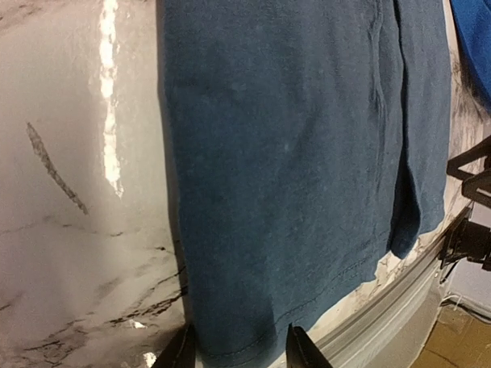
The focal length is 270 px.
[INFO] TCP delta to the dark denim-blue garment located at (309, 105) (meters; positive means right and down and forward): [+0.025, -0.079, +0.038]
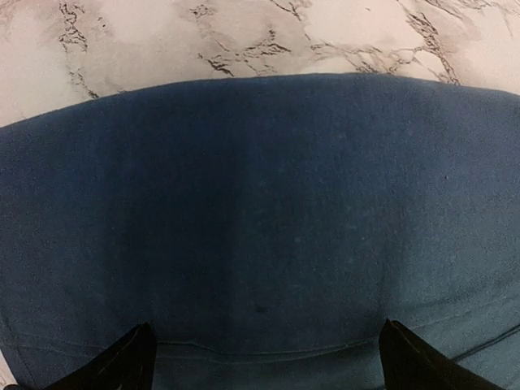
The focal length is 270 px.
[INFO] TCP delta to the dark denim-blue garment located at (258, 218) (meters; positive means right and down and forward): [-0.003, -0.041, +0.022]
